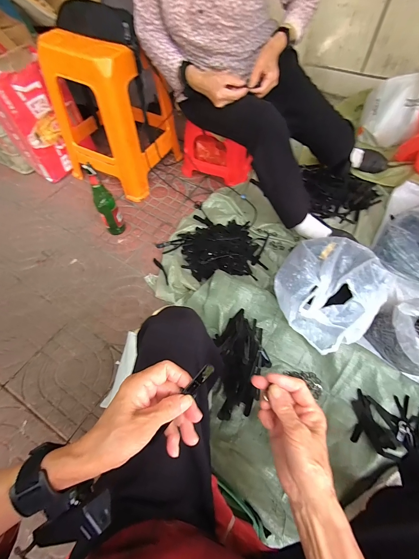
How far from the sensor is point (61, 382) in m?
0.732

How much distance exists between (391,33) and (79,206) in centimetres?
152.0

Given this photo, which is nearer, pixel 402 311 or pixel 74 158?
pixel 402 311

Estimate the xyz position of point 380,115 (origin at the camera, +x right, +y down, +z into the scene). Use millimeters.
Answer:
(730, -700, 1127)

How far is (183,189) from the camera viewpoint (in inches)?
44.38

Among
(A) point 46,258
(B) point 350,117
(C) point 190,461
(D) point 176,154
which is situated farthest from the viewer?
(B) point 350,117

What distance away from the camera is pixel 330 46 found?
125.6 cm

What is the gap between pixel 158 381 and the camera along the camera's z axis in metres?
0.272

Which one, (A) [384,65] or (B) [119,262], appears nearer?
(B) [119,262]

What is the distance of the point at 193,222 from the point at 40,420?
0.763m

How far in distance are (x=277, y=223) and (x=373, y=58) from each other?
981 millimetres

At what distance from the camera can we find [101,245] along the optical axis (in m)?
0.980

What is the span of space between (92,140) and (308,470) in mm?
1371

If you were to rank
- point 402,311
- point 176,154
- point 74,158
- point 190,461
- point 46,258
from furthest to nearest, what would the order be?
point 176,154 > point 74,158 > point 46,258 > point 402,311 > point 190,461

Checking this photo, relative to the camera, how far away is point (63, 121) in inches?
37.57

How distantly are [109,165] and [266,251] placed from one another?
0.689 meters

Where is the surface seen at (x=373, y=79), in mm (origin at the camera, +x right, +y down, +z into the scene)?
(762, -927, 1226)

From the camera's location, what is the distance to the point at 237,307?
81.5cm

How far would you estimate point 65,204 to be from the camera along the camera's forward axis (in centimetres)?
107.2

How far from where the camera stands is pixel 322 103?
2.541 feet

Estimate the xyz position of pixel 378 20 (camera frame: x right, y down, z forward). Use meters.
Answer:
(0.721, -1.102, 1.123)

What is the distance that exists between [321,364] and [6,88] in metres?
1.293

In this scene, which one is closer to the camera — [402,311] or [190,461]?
[190,461]
